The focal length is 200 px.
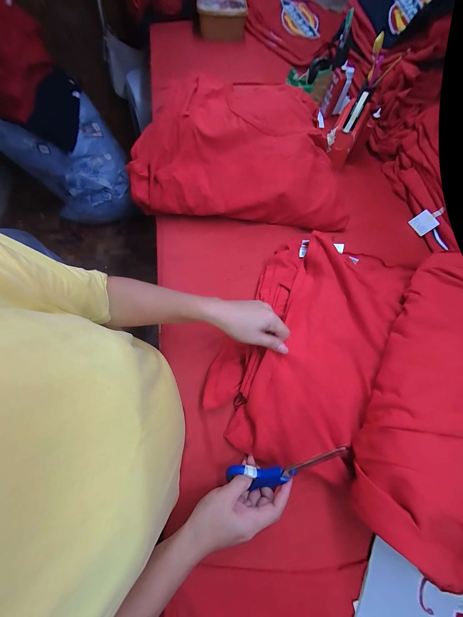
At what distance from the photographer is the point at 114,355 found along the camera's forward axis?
0.209m

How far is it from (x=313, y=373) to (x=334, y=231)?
37.4 centimetres

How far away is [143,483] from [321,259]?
1.421 ft

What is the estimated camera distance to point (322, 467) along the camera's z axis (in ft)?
1.061

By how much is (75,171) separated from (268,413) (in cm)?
154.5

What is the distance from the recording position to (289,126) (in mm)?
442

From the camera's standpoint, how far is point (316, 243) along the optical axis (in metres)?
0.420

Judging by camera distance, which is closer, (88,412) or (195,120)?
(88,412)

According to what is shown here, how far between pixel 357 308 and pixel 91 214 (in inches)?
65.32

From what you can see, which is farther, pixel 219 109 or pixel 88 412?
pixel 219 109

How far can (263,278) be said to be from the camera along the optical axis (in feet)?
1.436

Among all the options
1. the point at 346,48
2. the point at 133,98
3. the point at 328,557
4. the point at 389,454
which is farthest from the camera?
the point at 133,98

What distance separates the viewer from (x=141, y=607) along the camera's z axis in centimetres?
21.2

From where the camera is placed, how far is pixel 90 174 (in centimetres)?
114.8

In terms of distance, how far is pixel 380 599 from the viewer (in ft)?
0.955

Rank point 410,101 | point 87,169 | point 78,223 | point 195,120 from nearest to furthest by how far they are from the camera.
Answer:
point 195,120 → point 410,101 → point 87,169 → point 78,223

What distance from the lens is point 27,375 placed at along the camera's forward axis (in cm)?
14.4

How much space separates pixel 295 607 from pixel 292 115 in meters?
0.885

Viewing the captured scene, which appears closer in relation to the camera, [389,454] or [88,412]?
[88,412]

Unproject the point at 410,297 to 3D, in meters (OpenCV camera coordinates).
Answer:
(0.332, -0.020, 0.364)

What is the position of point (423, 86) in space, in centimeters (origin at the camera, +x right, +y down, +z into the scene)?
(47.3, -54.7, 48.6)

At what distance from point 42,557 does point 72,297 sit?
0.217 meters

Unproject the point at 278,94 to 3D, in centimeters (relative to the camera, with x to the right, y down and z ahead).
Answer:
(10.9, -49.5, 45.5)
